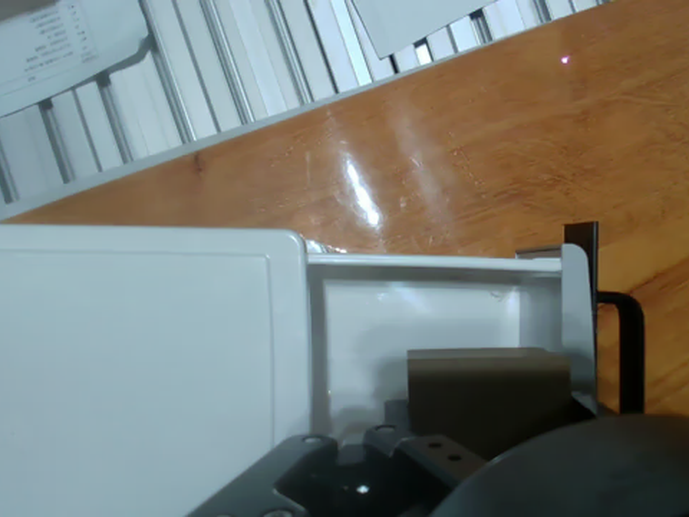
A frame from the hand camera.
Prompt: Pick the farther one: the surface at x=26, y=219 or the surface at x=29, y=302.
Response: the surface at x=26, y=219

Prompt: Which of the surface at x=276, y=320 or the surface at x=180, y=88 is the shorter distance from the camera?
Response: the surface at x=276, y=320

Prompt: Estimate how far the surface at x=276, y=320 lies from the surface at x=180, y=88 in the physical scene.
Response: 27.6 cm

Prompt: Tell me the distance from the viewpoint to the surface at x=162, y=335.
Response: 25.8 cm

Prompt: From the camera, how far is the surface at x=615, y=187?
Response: 44.8 cm

